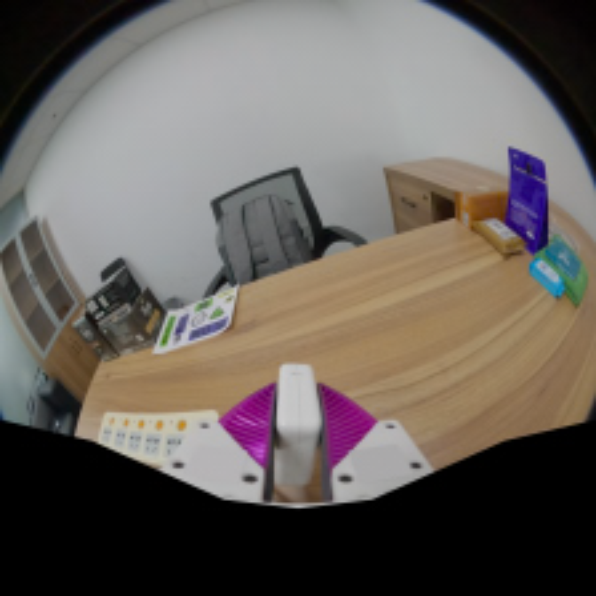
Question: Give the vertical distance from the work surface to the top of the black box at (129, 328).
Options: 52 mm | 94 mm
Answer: 94 mm

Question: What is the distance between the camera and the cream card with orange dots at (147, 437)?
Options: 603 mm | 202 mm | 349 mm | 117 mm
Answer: 202 mm

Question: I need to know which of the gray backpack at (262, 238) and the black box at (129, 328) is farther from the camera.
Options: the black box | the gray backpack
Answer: the gray backpack

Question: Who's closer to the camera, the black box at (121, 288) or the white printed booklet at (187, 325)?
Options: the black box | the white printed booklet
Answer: the black box

